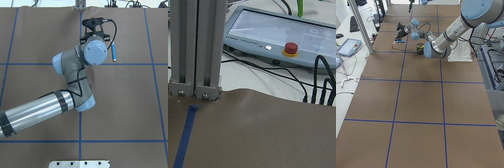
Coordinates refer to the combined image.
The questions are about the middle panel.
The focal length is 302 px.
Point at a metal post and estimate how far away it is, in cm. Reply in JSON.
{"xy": [195, 31], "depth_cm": 34.9}
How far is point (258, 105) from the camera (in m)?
0.425
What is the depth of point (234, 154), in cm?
36.1
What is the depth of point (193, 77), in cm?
39.4
